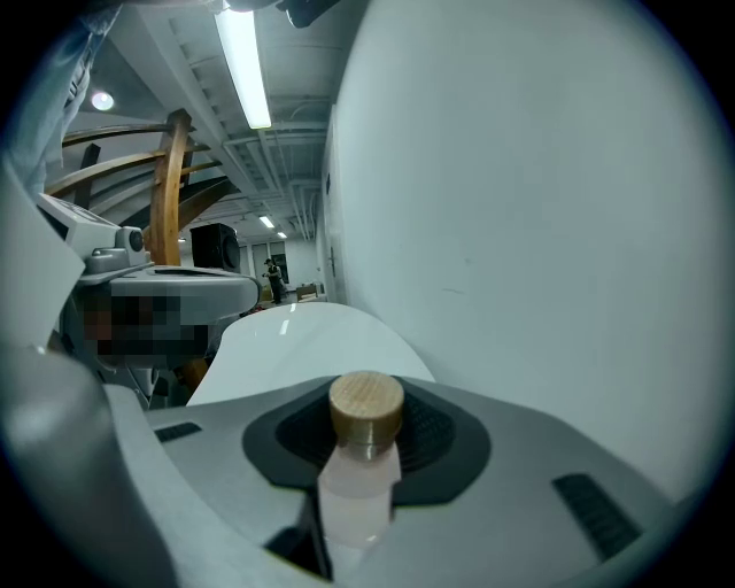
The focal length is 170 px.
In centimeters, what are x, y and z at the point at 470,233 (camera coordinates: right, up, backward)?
(11.6, 6.6, -17.8)

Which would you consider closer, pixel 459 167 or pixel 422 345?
pixel 459 167

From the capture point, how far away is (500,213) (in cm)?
13.7

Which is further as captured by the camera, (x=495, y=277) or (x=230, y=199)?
(x=230, y=199)

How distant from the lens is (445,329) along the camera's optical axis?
24.5cm

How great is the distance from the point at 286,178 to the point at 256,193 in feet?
1.899

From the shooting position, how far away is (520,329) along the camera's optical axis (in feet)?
0.432

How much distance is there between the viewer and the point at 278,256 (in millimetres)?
3442

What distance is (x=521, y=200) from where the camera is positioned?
0.113 m

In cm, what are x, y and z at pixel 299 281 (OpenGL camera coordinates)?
(-152.7, 20.5, -360.9)

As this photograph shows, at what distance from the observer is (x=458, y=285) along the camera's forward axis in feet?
0.681

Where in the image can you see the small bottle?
(358,472)

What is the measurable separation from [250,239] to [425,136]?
414.8 centimetres

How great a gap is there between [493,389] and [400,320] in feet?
0.816

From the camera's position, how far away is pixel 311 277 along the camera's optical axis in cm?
363.6

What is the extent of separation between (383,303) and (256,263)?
398.4 cm

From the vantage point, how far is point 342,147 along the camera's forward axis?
65.2 cm
